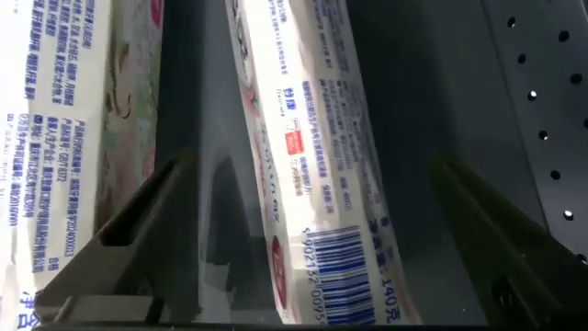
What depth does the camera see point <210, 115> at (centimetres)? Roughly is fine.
around 17 centimetres
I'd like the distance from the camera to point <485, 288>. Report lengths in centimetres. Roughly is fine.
around 9 centimetres
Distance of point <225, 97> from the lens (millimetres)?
around 169 millimetres
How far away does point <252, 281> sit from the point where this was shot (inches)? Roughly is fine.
around 6 inches
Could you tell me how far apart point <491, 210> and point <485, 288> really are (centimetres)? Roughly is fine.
around 2 centimetres
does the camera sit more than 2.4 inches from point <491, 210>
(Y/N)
Y
